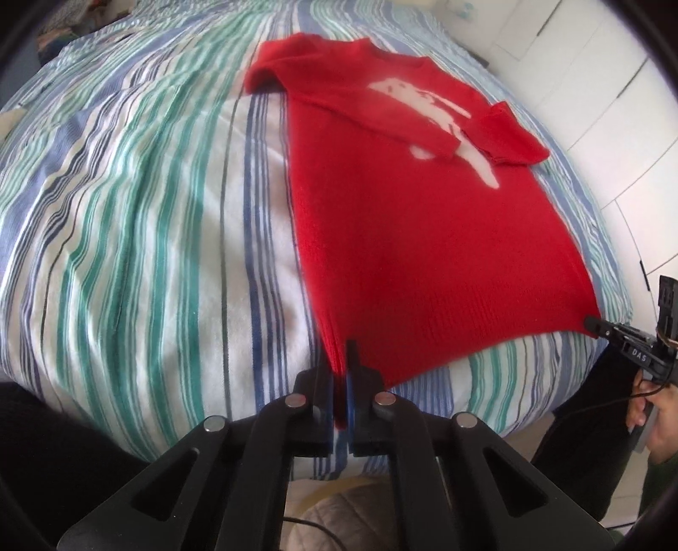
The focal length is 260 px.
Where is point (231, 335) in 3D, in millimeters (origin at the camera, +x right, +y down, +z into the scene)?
(-48, 26, 113)

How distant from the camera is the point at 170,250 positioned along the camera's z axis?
0.12m

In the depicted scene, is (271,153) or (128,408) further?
(271,153)

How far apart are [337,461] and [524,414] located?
0.15 metres

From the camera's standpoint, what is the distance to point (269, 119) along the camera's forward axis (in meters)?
0.18

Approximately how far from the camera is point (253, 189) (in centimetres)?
15.0

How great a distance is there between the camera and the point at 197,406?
10.0 centimetres

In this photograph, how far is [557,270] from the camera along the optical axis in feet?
0.66

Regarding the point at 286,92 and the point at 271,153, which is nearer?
the point at 271,153

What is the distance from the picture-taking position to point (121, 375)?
8.8 cm

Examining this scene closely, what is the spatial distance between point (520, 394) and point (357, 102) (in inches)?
11.79

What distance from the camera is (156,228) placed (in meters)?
0.12

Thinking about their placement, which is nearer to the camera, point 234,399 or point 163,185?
point 234,399

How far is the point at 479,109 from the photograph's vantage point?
320mm

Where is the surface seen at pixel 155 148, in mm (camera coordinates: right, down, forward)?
(-134, -99, 142)

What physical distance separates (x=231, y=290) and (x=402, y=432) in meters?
0.10

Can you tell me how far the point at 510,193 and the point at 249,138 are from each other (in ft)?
0.87

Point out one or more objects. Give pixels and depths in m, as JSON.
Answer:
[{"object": "bed", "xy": [140, 237], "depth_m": 0.116}]
